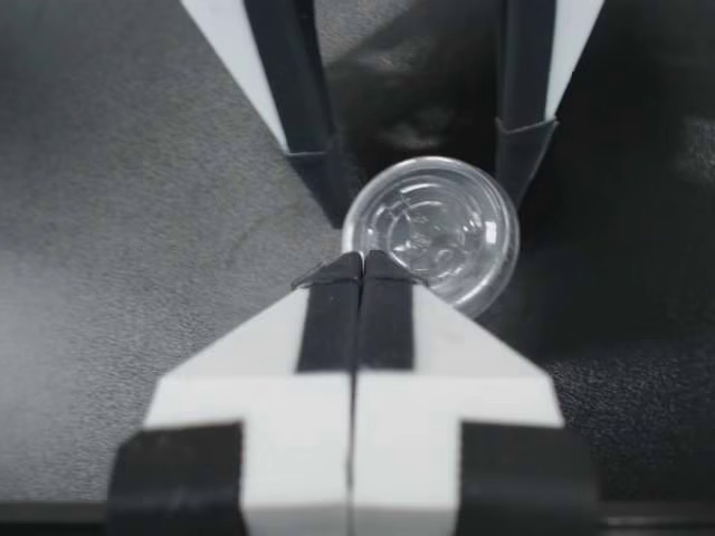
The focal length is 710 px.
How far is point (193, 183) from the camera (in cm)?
25.4
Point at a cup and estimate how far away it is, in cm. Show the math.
Pixel: (431, 229)
Endpoints: (366, 186), (515, 264)
Apparent span = √((515 − 366)² + (264 − 186)²) = 168 px
Actual span ≈ 4.4 cm
Distance from the camera = focal length × actual span ÷ apparent span = 710 × 4.4 ÷ 168 = 18.6 cm
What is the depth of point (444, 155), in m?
0.22
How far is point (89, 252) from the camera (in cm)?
26.0
